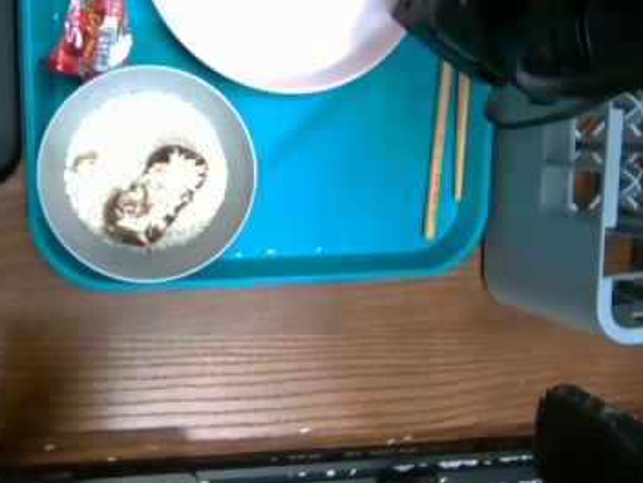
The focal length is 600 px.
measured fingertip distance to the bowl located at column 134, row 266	25.5 cm.
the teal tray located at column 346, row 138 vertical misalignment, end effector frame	Down by 6.7 cm.
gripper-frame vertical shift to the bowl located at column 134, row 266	Down by 11.3 cm.
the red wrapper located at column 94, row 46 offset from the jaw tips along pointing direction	25.0 cm.
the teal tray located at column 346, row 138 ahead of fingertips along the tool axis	30.4 cm.
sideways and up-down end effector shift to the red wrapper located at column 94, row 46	Left by 8.6 cm / up by 0.5 cm.
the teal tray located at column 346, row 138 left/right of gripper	Right.
